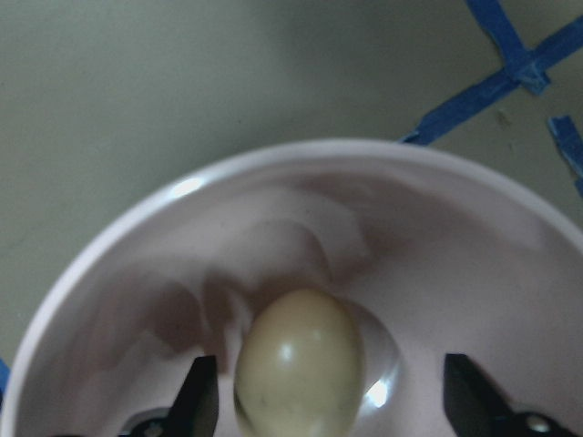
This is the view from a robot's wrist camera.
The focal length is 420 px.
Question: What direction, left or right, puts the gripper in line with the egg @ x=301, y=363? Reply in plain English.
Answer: Horizontally, the egg @ x=301, y=363 is offset from the gripper to the left.

